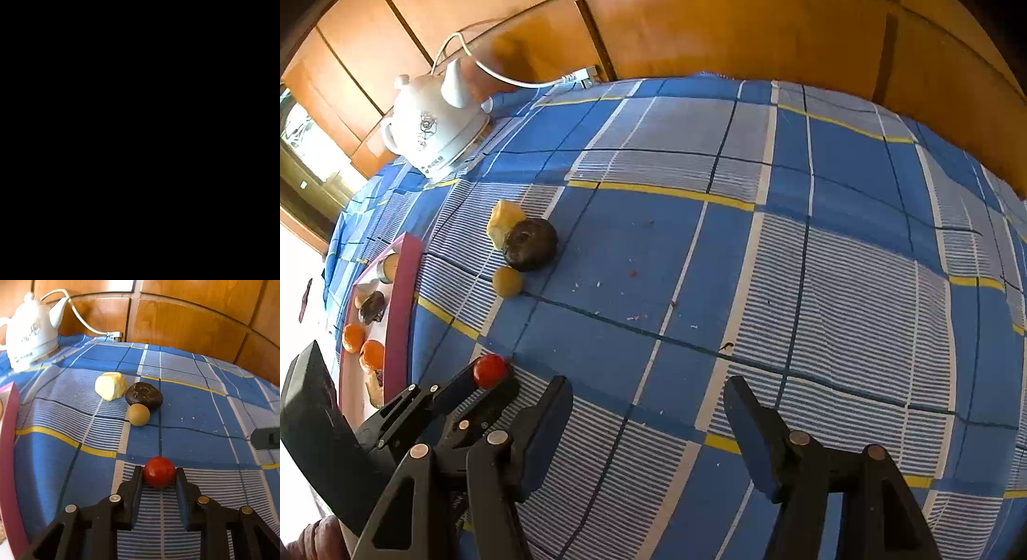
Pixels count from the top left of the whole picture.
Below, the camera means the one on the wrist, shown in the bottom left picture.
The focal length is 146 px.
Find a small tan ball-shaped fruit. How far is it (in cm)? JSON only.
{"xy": [138, 414], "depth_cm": 15.0}
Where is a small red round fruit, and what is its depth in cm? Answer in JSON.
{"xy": [158, 474], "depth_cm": 10.5}
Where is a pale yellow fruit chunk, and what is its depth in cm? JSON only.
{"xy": [110, 385], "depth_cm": 16.5}
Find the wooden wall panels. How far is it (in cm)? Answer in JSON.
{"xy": [183, 322], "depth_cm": 34.2}
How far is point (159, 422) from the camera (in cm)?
17.1
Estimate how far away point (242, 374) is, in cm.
37.9
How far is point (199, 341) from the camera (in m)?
0.388
